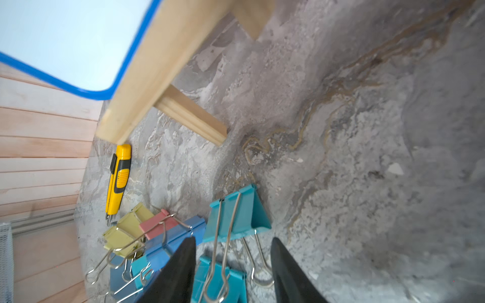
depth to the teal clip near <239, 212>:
5 inches
